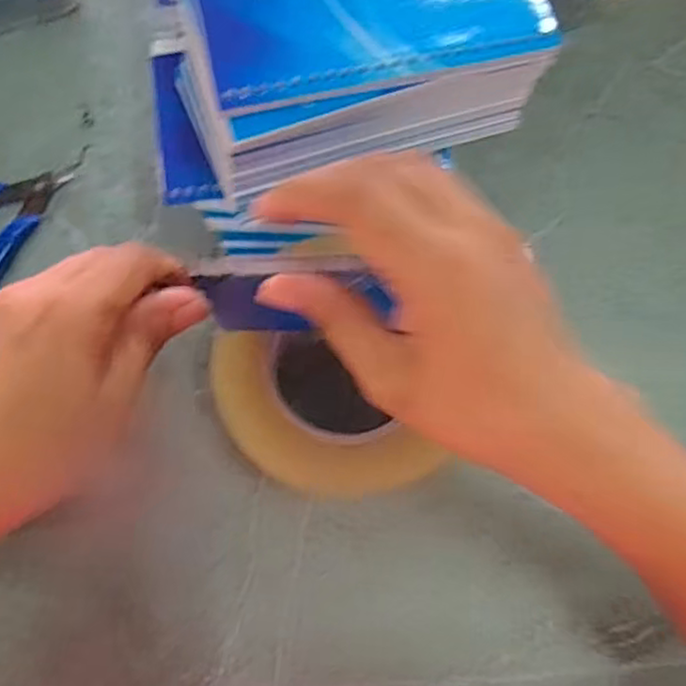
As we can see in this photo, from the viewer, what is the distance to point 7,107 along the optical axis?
426 millimetres

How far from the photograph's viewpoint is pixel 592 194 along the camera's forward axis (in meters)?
0.41

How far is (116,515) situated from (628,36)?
0.43 metres

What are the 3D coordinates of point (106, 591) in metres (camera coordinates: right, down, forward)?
(-0.123, 0.129, 0.351)

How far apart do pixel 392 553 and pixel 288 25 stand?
0.26 meters

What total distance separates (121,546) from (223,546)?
5.3cm

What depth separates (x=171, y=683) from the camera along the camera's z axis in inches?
13.42

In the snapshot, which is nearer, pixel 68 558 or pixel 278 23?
pixel 278 23

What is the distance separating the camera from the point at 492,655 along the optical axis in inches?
13.72

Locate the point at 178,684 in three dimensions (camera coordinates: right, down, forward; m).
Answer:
(-0.083, 0.170, 0.341)

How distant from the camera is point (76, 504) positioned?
35.8 centimetres

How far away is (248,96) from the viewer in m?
0.25

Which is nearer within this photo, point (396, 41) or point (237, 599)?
point (396, 41)

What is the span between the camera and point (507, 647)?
0.35 metres

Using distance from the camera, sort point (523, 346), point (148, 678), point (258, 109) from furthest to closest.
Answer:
point (148, 678) > point (258, 109) > point (523, 346)

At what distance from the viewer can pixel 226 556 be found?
1.170 ft

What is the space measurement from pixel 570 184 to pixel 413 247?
271mm

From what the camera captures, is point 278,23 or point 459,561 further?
point 459,561

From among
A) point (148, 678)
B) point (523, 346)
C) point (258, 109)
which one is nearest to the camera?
point (523, 346)

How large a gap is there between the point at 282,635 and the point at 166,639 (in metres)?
0.06

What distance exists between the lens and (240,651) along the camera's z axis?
1.129 ft

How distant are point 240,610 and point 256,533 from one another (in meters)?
0.04

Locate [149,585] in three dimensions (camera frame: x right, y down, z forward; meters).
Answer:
(-0.100, 0.126, 0.352)
